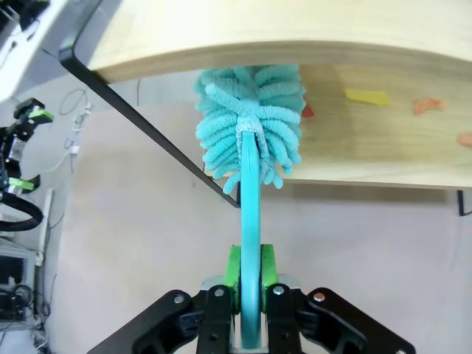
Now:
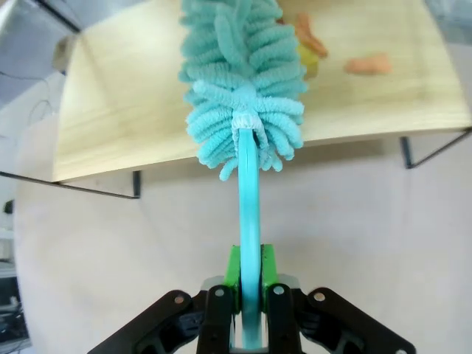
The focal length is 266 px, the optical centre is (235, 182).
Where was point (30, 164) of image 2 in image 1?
[100, 151]
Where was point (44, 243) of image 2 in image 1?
[106, 235]
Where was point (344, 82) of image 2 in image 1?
[457, 150]
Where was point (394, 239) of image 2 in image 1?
[446, 269]
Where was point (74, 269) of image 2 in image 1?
[143, 267]
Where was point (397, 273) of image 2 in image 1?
[445, 297]
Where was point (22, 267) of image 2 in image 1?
[66, 254]
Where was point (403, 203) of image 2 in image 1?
[454, 242]
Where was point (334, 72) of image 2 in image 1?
[452, 142]
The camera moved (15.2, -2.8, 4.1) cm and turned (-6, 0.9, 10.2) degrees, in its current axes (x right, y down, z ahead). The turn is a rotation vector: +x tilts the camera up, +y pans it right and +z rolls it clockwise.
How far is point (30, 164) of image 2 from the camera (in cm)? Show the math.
In image 1: (100, 151)
Lens distortion: too large to triangulate
Depth ≈ 48.5 cm
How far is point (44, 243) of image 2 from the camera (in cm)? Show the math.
In image 1: (106, 235)
Lens distortion: too large to triangulate
Depth ≈ 44.4 cm
